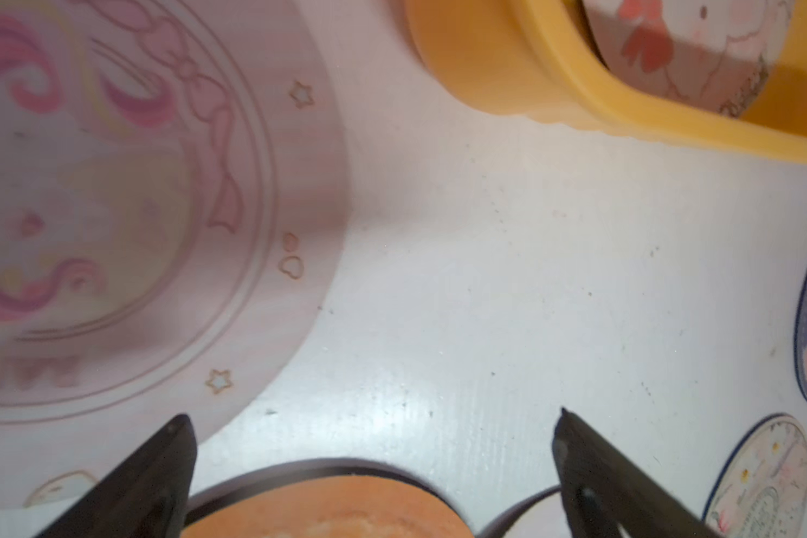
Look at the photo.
tell me up or down in the wrist image to point at the pink coaster at [99, 156]
Format: JSON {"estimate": "up"}
Does reaching the pink coaster at [99, 156] mean moving the hand left or right? Format: JSON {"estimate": "left"}
How far away does the pink coaster at [99, 156] sit from the point where this was shot in cm? Format: JSON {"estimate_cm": 10.5}
